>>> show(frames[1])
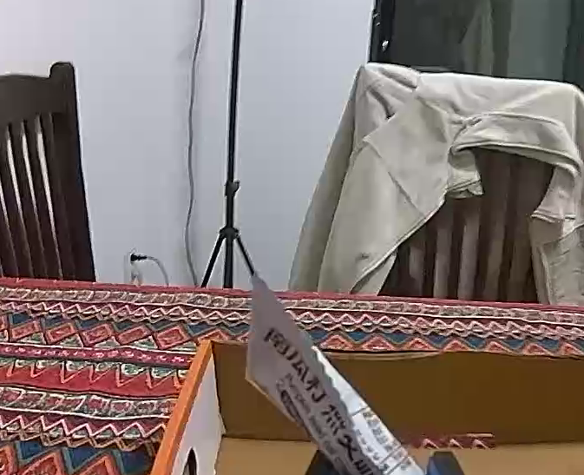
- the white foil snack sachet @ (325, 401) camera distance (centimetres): 11.7
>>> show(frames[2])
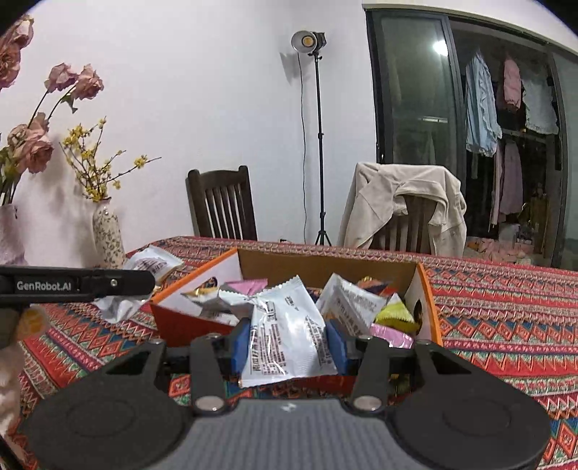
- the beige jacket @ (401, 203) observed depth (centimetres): 109.7
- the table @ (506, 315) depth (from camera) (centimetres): 33.8
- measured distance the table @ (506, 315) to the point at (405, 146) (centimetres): 178.7
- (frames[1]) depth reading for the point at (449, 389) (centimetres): 39.8
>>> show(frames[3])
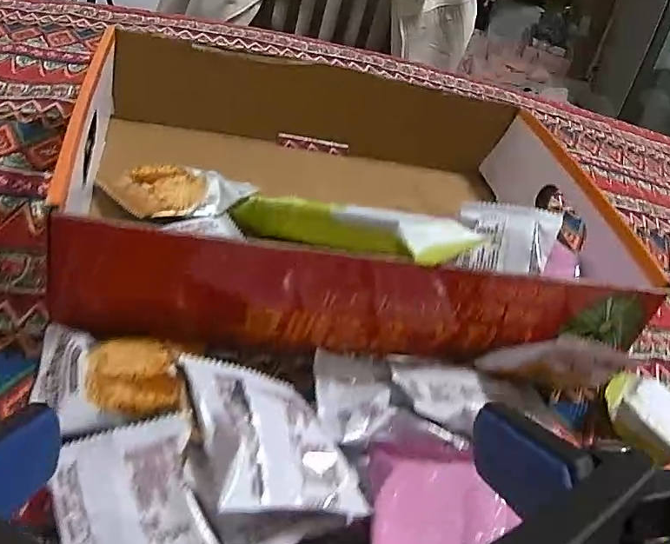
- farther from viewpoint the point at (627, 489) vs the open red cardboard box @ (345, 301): open red cardboard box @ (345, 301)
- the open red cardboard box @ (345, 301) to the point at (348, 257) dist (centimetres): 2.8
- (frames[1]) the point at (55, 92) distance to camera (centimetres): 107.5
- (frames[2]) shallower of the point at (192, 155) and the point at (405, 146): point at (192, 155)
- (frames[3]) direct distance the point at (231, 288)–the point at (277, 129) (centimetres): 23.4
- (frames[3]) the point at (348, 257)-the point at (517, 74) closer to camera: point at (348, 257)
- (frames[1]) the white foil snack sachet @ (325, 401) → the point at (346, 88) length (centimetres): 183.0
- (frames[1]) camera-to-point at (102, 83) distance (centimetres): 129.0
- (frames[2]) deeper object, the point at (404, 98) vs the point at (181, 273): point at (404, 98)
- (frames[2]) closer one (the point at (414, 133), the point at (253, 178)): point at (253, 178)
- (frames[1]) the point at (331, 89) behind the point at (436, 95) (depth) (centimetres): 71.6
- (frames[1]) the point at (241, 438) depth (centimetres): 41.2
